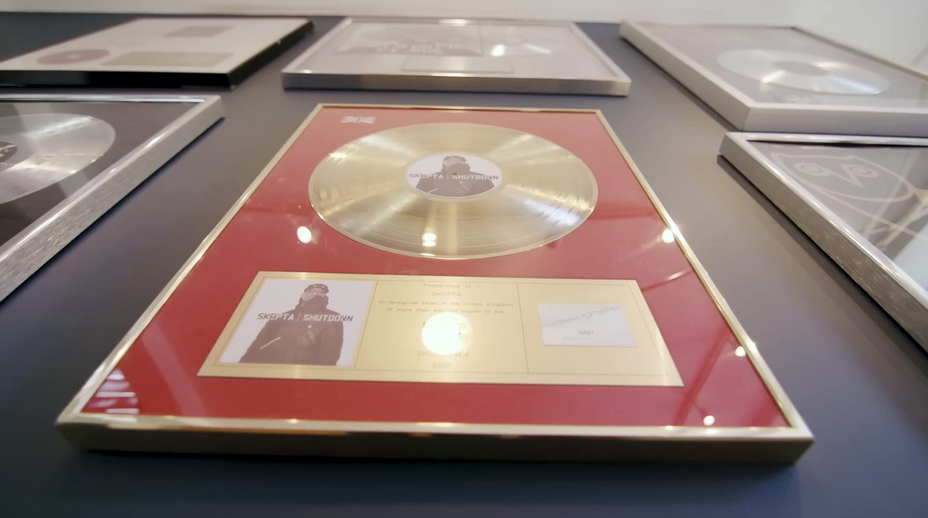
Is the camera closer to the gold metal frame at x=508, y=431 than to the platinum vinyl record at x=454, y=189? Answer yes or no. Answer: yes
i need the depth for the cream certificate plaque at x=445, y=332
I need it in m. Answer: 0.428 m
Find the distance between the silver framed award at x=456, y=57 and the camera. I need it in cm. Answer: 93.2 cm
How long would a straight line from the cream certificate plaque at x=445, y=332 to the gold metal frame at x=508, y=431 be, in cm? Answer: 9.2 cm
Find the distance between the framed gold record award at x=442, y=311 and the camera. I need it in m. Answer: 0.445 m
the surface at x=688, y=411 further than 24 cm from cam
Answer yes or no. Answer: yes
